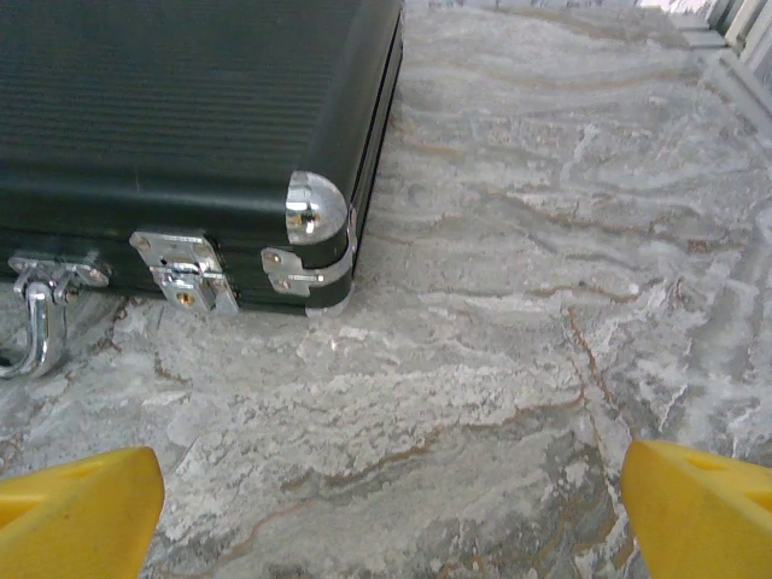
Which direction in the picture, left or right, would the metal handle seen at column 30, row 326 travel if it were pushed directly away from the gripper? left
Where, right or left, would the metal handle seen at column 30, row 326 be in a left-right mirrored copy of the picture? right
